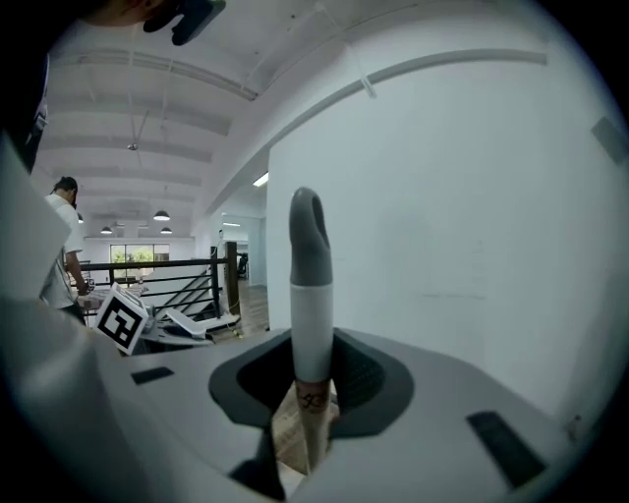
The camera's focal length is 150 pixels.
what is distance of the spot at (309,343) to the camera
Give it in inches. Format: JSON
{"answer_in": 3.1}

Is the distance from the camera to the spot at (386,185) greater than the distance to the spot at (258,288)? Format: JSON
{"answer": false}

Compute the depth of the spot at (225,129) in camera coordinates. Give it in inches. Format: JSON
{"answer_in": 86.7}

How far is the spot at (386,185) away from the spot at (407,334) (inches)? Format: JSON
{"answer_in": 27.3}

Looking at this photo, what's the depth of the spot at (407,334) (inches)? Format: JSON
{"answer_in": 21.9}

